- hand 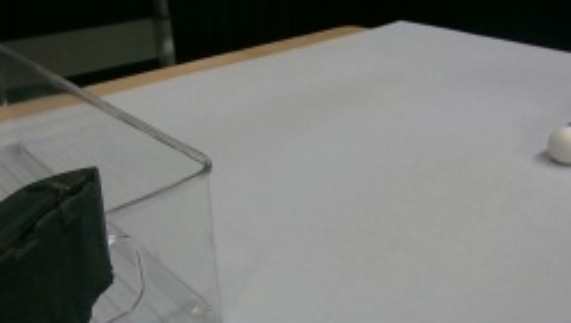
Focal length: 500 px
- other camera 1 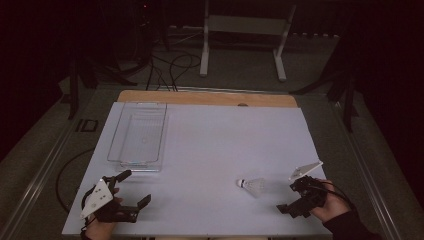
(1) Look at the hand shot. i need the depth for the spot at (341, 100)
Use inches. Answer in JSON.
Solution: {"value_in": 18.0}
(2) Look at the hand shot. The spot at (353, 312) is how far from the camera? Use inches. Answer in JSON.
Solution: {"value_in": 8.8}
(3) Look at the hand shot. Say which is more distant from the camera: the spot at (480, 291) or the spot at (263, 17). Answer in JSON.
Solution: {"value": "spot at (263, 17)"}
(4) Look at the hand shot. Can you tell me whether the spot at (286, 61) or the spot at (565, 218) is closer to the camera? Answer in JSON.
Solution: {"value": "spot at (565, 218)"}
